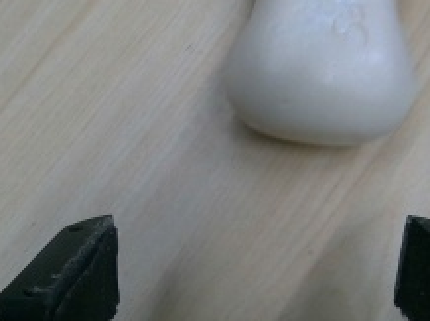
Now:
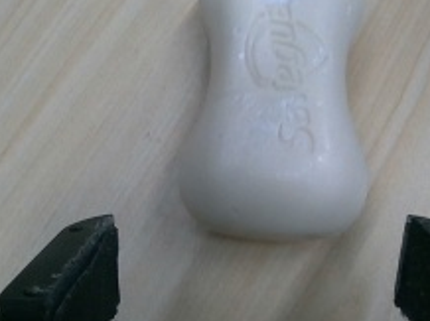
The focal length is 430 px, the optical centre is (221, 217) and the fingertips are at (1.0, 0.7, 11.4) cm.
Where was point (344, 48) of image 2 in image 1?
out of view
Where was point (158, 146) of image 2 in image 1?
[200, 58]
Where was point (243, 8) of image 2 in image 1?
out of view
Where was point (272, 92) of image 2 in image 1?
out of view
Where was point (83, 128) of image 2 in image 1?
[125, 38]
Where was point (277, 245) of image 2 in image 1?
[318, 151]
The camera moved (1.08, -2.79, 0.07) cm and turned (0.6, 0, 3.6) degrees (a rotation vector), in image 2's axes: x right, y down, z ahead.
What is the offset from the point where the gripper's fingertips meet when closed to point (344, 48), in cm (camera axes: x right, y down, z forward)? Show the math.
Same point in image 1: out of view, so can't triangulate
Depth by eye ≈ 12.1 cm
Right of the camera = (x - centre x) × depth / focal length = (344 - 221) × 12.1 / 430 = 3.5 cm
Down from the camera = (y - centre y) × depth / focal length = (48 - 217) × 12.1 / 430 = -4.8 cm
Offset = (right, down, depth) - fingertips = (3.5, -4.8, 12.1) - (1.0, 0.7, 11.4) = (2.5, -5.5, 0.7) cm
Between the fingers? no
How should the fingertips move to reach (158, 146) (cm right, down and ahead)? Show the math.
Same point in image 1: (200, 58)
Lens distortion: small
Without the rotation = (200, 58) rotated by (-0.6, 0, -3.6) degrees = (190, 65)
Shift in y = 65 - 146 = -81 px
Pixels from centre = 65 - 217 = -152 px
Depth = (focal length × move down - pixels from centre × move ahead) / shift = (430 × (-2.79) - (-152) × 0.07) / (-81) = (-1199.7 - (-10.64)) / (-81) = -1189.06 / (-81) = 14.7 cm
Right of the camera = (x - centre x) × depth / focal length = (158 - 221) × 14.7 / 430 = -2.2 cm
Down from the camera = (y - centre y) × depth / focal length = (146 - 217) × 14.7 / 430 = -2.4 cm
Offset = (right, down, depth) - fingertips = (-2.2, -2.4, 14.7) - (1.0, 0.7, 11.4) = (-3.2, -3.1, 3.3) cm
Between the fingers? no
